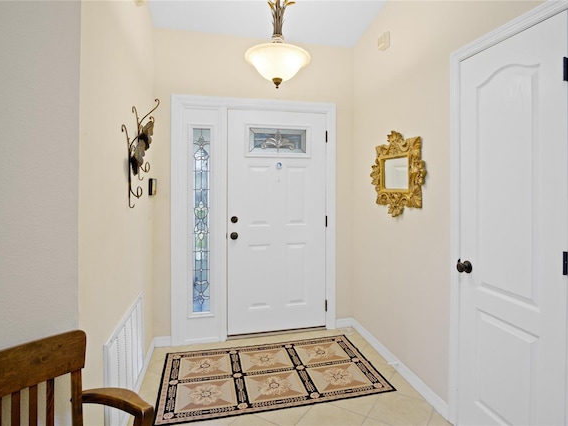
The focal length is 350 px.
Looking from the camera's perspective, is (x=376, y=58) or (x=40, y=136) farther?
(x=376, y=58)

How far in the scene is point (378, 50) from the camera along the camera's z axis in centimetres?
294

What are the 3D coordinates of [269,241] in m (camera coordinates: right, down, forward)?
(-0.13, 0.27, 3.33)

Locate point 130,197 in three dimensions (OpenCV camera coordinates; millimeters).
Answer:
(-933, -94, 2196)

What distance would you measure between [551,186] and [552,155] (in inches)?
5.0

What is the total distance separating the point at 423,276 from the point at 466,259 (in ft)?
1.46

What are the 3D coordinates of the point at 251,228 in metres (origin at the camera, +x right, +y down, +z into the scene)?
(-0.30, 0.14, 3.29)

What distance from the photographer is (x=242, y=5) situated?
2.85 meters

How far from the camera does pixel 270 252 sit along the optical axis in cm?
334

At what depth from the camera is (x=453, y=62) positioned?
2.00 m

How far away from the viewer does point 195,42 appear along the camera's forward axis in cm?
316

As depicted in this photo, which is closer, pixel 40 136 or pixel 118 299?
pixel 40 136

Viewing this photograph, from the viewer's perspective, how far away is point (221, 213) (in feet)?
10.5

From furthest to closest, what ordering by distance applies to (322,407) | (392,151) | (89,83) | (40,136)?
(392,151)
(322,407)
(89,83)
(40,136)

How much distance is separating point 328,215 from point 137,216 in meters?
1.74

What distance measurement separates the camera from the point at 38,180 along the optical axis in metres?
1.17

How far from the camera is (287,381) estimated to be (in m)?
2.50

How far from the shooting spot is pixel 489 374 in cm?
178

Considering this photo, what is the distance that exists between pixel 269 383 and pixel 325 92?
2.58 metres

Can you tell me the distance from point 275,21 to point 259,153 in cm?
129

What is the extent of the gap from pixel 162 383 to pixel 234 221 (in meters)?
1.39

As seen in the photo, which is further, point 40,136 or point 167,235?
point 167,235

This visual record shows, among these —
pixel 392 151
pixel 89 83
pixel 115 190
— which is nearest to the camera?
pixel 89 83
